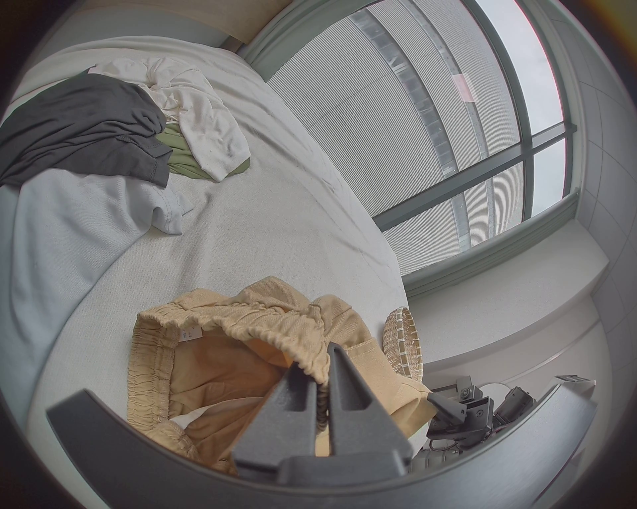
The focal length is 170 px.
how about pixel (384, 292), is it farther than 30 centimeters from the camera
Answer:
yes
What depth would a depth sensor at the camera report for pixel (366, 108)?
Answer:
about 85.2 centimeters
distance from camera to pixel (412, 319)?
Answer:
about 60.1 centimeters
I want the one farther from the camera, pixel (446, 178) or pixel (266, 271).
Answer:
pixel (446, 178)
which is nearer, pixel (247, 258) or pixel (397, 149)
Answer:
pixel (247, 258)
